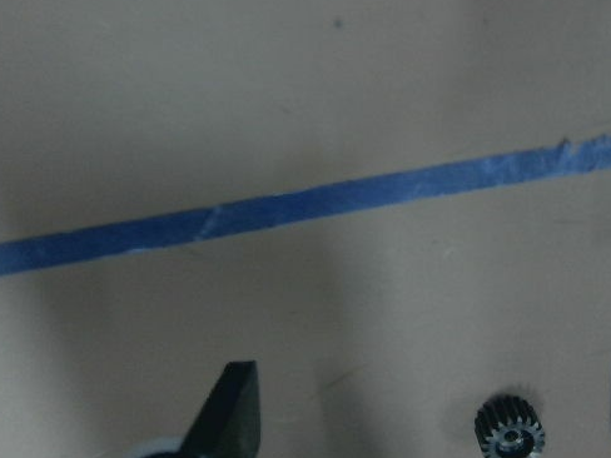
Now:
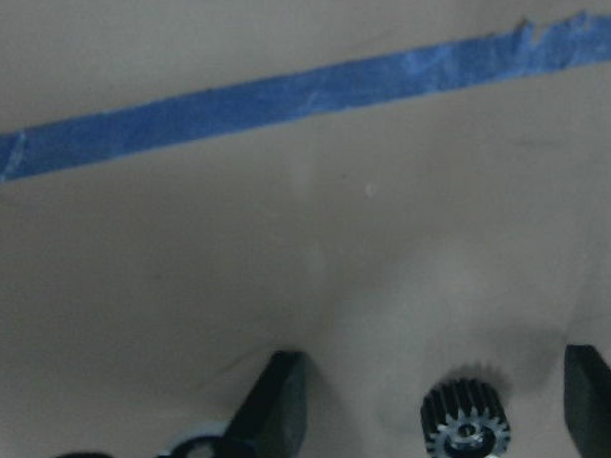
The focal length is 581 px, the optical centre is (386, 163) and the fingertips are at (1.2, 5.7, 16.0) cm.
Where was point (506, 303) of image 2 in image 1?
[542, 338]
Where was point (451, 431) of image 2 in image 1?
[500, 436]
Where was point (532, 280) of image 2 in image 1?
[562, 321]
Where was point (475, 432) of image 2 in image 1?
[517, 437]
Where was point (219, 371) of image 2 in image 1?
[328, 385]
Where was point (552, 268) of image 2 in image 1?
[577, 312]
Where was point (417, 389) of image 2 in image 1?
[473, 405]
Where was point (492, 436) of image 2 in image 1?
[531, 440]
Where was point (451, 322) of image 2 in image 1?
[501, 352]
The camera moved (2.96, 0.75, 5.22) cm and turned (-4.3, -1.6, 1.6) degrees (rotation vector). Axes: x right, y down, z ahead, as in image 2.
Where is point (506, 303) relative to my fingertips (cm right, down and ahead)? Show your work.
Match in image 1: (542, 338)
Lens distortion: small
With the camera's turn undone = (542, 338) rotated by (4.3, 1.6, -1.6) degrees = (561, 288)
Disparity in x = 561 - 506 = 55 px
Pixels from centre = 561 - 386 = 175 px
Depth = (focal length * move right - pixels from centre * move ahead) / disparity = (581 * 2.96 - 175 * 5.22) / 55 = (1719.76 - 913.5) / 55 = 806.26 / 55 = 14.7 cm
Right of the camera = (x - centre x) * depth / focal length = (506 - 386) * 14.7 / 581 = 3.0 cm
Down from the camera = (y - centre y) * depth / focal length = (303 - 163) * 14.7 / 581 = 3.5 cm
Offset = (right, down, depth) - fingertips = (3.0, 3.5, 14.7) - (1.2, 5.7, 16.0) = (1.8, -2.2, -1.3) cm
Between the fingers? no
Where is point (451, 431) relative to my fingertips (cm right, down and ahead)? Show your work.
Match in image 1: (500, 436)
Lens distortion: small
With the camera's turn undone = (500, 436) rotated by (4.3, 1.6, -1.6) degrees = (520, 383)
Disparity in x = 520 - 451 = 69 px
Pixels from centre = 520 - 386 = 134 px
Depth = (focal length * move right - pixels from centre * move ahead) / disparity = (581 * 2.96 - 134 * 5.22) / 69 = (1719.76 - 699.48) / 69 = 1020.28 / 69 = 14.8 cm
Right of the camera = (x - centre x) * depth / focal length = (451 - 386) * 14.8 / 581 = 1.7 cm
Down from the camera = (y - centre y) * depth / focal length = (431 - 163) * 14.8 / 581 = 6.8 cm
Offset = (right, down, depth) - fingertips = (1.7, 6.8, 14.8) - (1.2, 5.7, 16.0) = (0.5, 1.1, -1.2) cm
Between the fingers? yes
